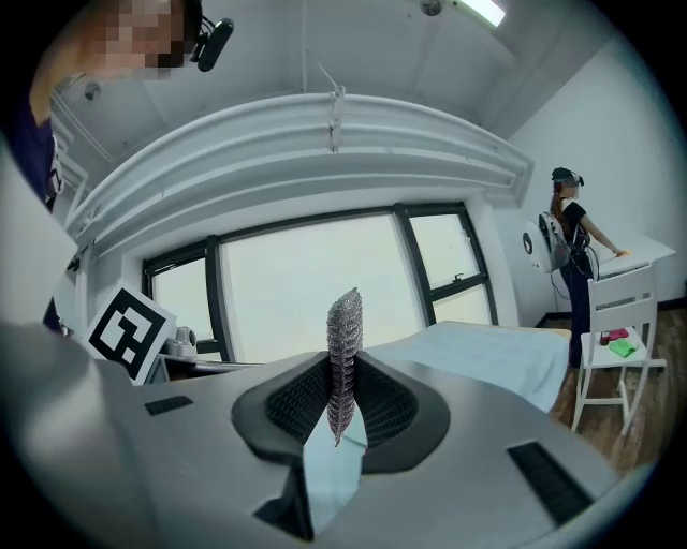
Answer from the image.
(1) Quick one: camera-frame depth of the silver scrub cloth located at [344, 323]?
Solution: 0.09 m.
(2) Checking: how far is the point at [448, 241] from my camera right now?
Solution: 1.49 m.
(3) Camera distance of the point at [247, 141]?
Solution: 0.70 m.
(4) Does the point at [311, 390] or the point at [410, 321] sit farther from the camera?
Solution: The point at [410, 321].
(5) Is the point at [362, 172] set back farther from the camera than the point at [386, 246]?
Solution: No.
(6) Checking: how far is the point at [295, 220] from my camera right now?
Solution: 1.32 m.
